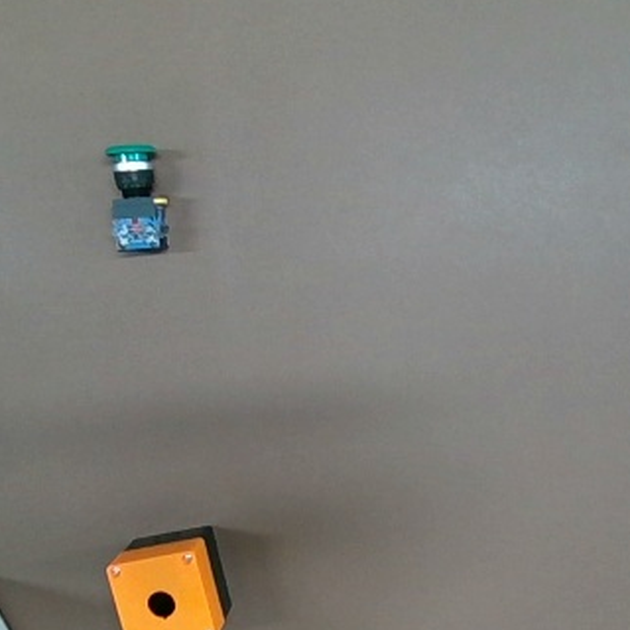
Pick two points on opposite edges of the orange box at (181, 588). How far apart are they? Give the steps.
Actual span ≈ 8.8 cm
Edges: (114, 605), (223, 578)
Span in the image = √((223 - 114)² + (605 - 578)²) = 112 px
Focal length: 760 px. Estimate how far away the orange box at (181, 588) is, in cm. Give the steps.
Distance from the camera = focal length × actual span / span in the image = 760 × 8.8 / 112 = 59.7 cm
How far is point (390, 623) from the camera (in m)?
0.673
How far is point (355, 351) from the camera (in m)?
0.627
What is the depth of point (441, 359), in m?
0.627
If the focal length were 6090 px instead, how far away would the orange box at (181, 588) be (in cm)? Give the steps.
Distance from the camera = focal length × actual span / span in the image = 6090 × 8.8 / 112 = 478.5 cm
